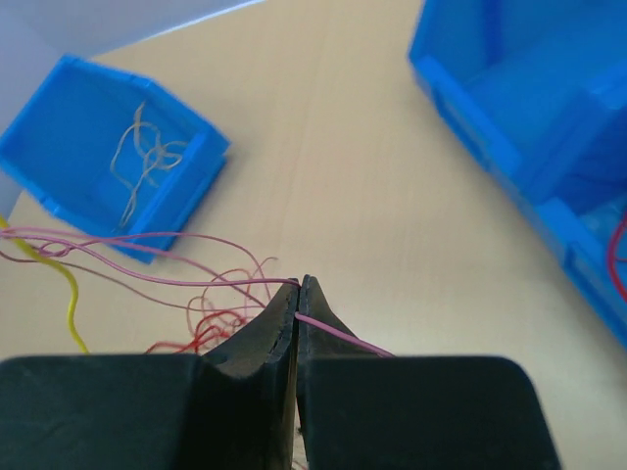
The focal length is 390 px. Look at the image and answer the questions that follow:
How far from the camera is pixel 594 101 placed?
17.7 cm

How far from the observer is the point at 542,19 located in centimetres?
30.6

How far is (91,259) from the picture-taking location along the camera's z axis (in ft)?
1.525

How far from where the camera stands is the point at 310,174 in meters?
0.374

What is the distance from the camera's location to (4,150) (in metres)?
0.438

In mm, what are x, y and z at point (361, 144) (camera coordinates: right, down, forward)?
(43, -87, 362)

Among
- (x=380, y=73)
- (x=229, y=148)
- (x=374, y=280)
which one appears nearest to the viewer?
(x=374, y=280)

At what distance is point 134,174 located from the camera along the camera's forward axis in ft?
1.591

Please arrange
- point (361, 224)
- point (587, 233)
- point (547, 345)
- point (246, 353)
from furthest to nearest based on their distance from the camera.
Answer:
point (361, 224), point (547, 345), point (587, 233), point (246, 353)

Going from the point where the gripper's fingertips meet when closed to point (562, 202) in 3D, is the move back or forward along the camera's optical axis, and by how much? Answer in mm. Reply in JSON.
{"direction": "forward", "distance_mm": 67}

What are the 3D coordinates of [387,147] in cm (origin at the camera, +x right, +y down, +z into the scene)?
(6.5, -8.1, 34.9)

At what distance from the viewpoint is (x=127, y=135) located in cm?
52.4

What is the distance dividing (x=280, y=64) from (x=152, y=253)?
0.866ft

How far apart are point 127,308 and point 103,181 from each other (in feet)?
0.655

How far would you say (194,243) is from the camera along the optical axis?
40.3cm

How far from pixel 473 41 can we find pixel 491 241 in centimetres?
15.9

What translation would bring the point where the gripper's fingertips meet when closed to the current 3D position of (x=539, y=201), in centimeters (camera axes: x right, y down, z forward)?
(13.3, -4.0, 7.0)

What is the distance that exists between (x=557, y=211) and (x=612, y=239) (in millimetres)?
29

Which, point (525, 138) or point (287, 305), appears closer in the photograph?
point (287, 305)

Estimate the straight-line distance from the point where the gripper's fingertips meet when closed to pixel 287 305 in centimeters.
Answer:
3.7

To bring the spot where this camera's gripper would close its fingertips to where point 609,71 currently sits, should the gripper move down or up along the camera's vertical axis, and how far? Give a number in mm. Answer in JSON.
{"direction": "up", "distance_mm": 96}

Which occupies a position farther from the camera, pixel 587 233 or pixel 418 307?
pixel 418 307

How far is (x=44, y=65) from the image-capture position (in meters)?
0.685

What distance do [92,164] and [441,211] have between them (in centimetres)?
45.2

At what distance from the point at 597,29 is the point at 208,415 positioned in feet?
1.306

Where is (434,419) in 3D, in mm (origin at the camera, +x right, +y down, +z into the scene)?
(9, 14, 31)

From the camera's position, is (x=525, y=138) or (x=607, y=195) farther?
(x=525, y=138)
